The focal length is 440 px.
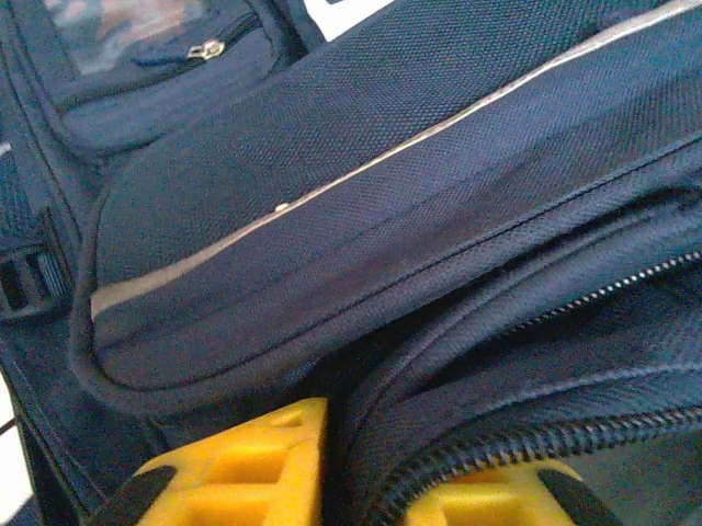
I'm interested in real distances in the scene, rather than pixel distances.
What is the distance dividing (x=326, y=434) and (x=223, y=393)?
0.091 feet

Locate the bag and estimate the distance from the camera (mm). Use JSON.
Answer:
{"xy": [384, 219], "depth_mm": 98}

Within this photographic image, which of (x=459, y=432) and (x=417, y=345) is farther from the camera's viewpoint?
(x=417, y=345)

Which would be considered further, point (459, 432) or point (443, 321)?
point (443, 321)

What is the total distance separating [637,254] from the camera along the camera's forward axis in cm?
7.6

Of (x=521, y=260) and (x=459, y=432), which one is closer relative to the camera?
(x=459, y=432)

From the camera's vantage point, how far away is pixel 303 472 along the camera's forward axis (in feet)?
0.21

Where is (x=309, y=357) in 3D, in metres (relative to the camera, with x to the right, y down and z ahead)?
(-0.008, 0.019, 0.091)

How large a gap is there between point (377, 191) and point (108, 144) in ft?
0.50

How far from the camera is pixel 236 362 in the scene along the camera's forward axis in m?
0.10

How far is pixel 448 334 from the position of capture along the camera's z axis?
82 millimetres

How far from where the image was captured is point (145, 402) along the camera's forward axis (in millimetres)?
101

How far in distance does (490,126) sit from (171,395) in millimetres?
94

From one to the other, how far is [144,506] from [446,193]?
0.08 meters

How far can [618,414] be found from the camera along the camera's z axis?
0.180 ft

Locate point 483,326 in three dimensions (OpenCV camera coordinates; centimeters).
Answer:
(2.5, 1.1, 8.0)

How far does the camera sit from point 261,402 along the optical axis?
0.10 meters

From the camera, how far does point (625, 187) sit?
76 mm
